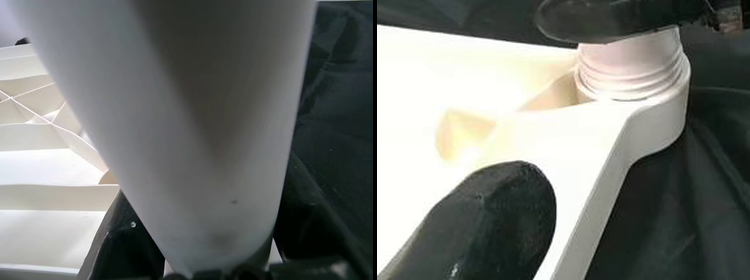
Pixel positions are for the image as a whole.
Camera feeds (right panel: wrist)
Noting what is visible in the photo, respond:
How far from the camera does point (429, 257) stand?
68 millimetres

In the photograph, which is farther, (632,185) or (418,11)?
(418,11)

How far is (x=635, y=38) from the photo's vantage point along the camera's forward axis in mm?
223

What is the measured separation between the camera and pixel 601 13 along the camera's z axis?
7.84 inches

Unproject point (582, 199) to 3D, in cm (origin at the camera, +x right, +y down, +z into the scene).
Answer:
(0.8, 2.3, 20.5)

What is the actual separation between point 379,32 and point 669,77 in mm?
150

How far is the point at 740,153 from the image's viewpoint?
25.5cm

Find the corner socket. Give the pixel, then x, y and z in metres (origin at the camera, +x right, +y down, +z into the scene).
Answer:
(658,120), at (0.044, -0.009, 0.246)

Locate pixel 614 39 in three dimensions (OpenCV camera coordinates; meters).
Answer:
(0.020, -0.039, 0.209)

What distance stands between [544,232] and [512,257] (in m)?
0.017

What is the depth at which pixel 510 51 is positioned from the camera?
26.3 cm

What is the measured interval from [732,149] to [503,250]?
0.661ft

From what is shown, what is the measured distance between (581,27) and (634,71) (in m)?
0.035

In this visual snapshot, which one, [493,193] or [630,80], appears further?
[630,80]

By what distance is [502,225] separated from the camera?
0.079 meters

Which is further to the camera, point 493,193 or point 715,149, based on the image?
point 715,149

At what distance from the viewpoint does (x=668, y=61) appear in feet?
0.772

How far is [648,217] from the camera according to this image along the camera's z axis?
239 millimetres
